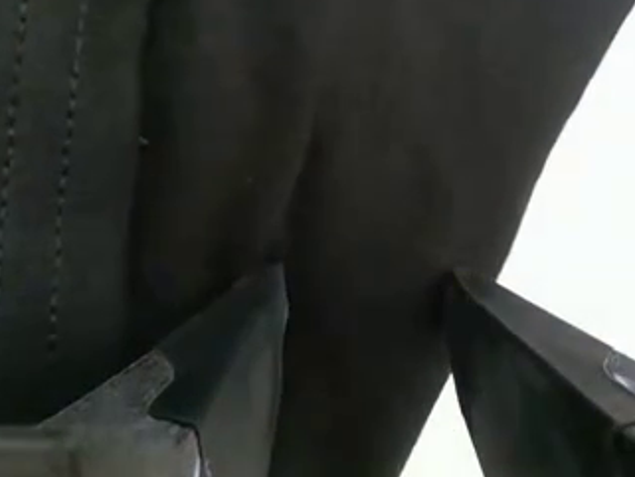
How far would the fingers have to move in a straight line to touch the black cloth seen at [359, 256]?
0.8 cm from the fingertips.
